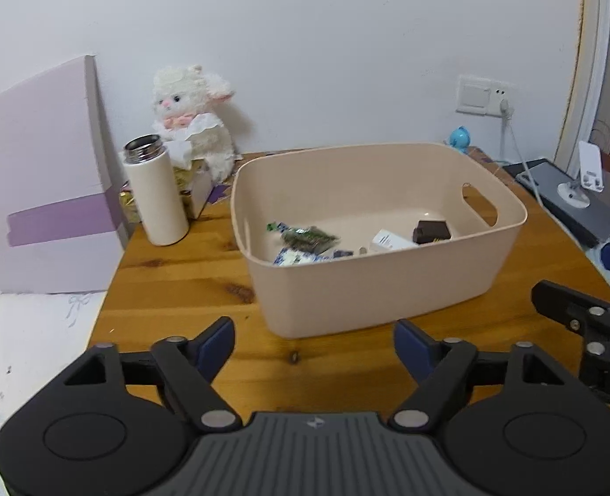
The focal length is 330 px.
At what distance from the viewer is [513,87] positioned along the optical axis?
24.39 inches

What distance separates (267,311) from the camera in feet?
0.968

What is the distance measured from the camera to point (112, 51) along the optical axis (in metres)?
0.497

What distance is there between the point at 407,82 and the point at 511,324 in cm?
53.4

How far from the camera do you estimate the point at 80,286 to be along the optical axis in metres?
0.708

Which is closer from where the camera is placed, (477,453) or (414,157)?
(477,453)

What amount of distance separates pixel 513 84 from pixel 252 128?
641 mm

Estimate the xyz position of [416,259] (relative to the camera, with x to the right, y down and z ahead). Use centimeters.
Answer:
(9.1, 0.9, 25.8)

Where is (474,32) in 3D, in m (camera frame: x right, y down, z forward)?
(0.368, -0.473, 0.536)

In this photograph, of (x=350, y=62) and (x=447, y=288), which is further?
(x=350, y=62)

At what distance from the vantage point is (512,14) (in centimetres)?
49.6

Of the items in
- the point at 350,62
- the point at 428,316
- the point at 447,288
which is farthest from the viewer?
the point at 350,62

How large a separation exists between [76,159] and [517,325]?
812 mm

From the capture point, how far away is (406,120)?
26.57 inches

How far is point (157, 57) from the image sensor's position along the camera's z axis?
529 millimetres

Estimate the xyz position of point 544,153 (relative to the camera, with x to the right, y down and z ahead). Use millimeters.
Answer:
(698, -275, 746)

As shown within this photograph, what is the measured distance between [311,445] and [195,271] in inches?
15.47

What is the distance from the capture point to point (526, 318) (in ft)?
1.064

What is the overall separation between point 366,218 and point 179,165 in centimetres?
30.6

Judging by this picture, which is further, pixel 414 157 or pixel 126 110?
pixel 126 110

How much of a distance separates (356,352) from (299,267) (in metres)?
0.132

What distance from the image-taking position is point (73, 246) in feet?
2.114

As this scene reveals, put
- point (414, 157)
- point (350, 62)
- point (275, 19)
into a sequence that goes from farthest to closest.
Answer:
point (350, 62) > point (275, 19) > point (414, 157)
